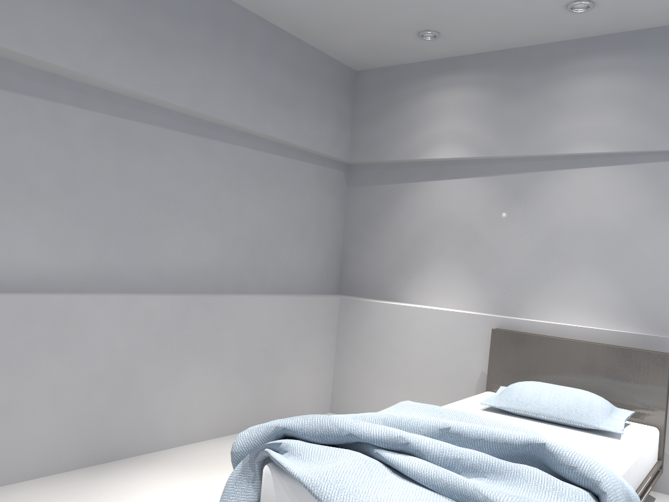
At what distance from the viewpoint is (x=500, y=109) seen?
4.03m

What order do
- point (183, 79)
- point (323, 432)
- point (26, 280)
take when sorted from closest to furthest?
point (323, 432), point (26, 280), point (183, 79)

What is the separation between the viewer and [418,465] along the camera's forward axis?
199 centimetres

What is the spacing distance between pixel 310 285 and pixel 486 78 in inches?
79.4

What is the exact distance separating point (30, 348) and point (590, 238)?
3.27 m

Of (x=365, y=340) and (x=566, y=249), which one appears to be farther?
(x=365, y=340)

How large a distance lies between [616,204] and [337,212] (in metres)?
2.10

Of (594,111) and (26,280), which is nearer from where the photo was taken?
(26,280)

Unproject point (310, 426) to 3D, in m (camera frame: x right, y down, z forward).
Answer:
(-0.09, 0.67, 2.20)

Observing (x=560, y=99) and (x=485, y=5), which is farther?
(x=560, y=99)

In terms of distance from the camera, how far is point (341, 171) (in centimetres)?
482

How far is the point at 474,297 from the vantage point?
13.6 feet

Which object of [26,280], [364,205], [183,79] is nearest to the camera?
[26,280]

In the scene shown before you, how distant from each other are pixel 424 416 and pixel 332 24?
2.58 metres

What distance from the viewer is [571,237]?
376 centimetres

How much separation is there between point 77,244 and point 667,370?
3265mm

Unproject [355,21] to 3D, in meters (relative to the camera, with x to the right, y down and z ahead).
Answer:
(0.13, -1.50, 3.79)

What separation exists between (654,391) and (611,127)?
1596 mm

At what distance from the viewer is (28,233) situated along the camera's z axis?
9.33 ft

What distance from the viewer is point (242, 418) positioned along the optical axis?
383cm

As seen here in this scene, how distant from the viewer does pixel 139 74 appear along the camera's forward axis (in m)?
3.12

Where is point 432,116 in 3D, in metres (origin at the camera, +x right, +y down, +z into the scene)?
(0.74, -1.00, 4.34)

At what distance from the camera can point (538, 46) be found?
391 centimetres
